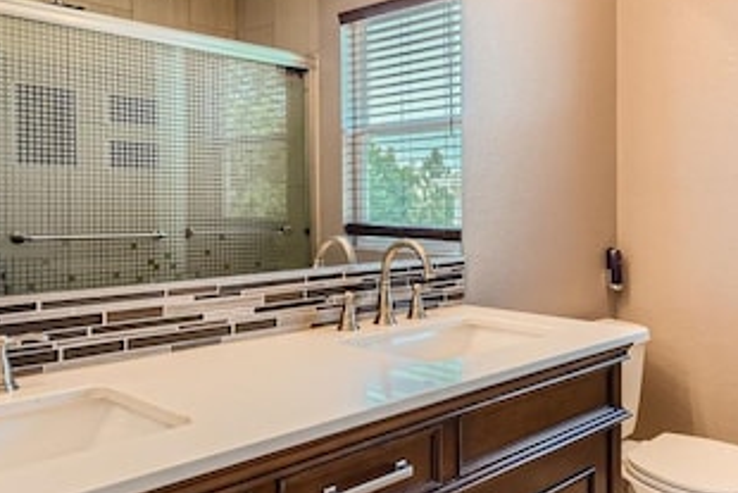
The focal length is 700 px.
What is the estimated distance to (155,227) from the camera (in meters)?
1.42

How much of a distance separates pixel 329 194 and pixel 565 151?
91 cm

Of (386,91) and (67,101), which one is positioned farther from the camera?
(386,91)

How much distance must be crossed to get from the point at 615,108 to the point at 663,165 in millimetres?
273

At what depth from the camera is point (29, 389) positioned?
119cm

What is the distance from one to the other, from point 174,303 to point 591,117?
152 centimetres

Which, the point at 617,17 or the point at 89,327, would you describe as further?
the point at 617,17

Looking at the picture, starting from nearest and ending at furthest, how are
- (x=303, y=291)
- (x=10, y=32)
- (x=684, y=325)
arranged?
(x=10, y=32), (x=303, y=291), (x=684, y=325)

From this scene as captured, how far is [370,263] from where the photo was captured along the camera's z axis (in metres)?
1.77

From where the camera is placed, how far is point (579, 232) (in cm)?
228

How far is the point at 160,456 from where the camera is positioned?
33.6 inches

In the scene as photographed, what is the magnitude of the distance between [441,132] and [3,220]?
1048 mm

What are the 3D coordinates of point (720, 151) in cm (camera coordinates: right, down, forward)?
(113, -31, 212)

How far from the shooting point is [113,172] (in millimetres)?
1373

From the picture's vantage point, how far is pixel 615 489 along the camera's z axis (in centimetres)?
153

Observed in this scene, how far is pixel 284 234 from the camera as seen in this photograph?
1.61m

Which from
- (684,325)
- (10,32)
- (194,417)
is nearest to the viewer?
(194,417)

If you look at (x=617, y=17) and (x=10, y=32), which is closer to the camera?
(x=10, y=32)

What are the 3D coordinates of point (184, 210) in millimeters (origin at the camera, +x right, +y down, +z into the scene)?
(-356, -75, 1456)

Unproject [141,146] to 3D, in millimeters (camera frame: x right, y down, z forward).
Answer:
(-421, -193, 1395)

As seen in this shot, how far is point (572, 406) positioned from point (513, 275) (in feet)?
2.39

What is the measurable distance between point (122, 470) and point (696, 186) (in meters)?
1.96

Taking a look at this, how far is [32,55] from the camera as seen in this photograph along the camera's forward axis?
1.27 meters
